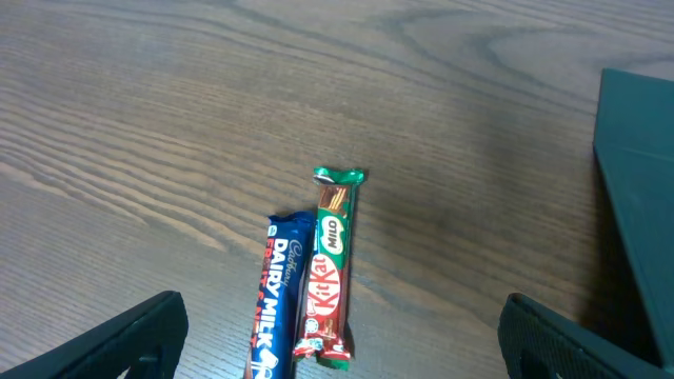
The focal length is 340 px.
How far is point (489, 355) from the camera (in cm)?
23.1
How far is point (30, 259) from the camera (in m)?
0.283
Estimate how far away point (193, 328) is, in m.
0.253
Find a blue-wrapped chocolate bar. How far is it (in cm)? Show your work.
Pixel: (291, 227)
Endpoints: (258, 292), (299, 299)
Apparent span = sqrt((299 - 258)^2 + (299 - 292)^2) = 42 px
True span: about 2.8 cm
Distance = focal length * true span / apparent span = 340 * 2.8 / 42 = 22.7 cm
